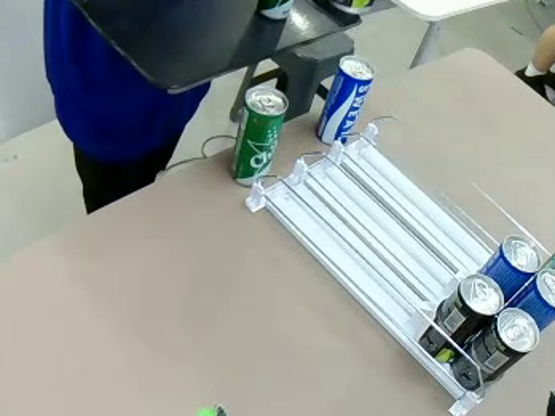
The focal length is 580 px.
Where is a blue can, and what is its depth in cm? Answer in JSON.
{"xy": [514, 263], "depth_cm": 61.9}
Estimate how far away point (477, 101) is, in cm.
104.4
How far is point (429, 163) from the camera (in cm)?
89.4
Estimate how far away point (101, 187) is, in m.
1.194
